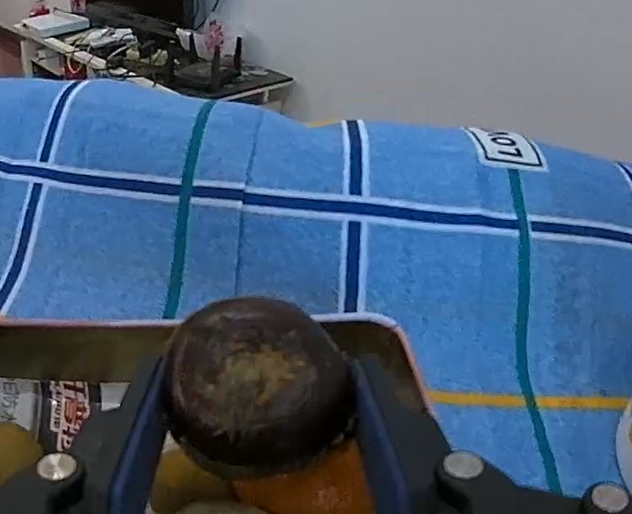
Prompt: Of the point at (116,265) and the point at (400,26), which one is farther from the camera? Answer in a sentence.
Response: For the point at (400,26) versus the point at (116,265), the deeper object is the point at (400,26).

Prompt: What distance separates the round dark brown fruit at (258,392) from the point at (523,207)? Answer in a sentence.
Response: The 3D distance between the round dark brown fruit at (258,392) and the point at (523,207) comes to 17 centimeters.

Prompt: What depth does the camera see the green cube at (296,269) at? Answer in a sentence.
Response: I'd need a view that shows the green cube, and this one doesn't.

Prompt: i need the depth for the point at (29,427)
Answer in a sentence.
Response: The range from the camera to the point at (29,427) is 15 centimeters.

